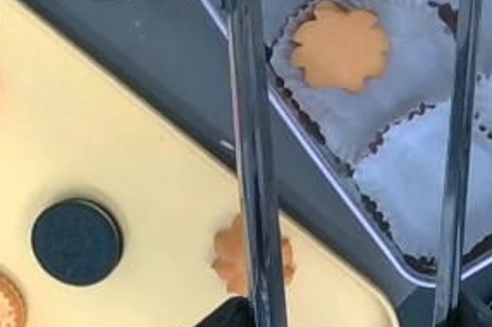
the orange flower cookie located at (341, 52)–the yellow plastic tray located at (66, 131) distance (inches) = 6
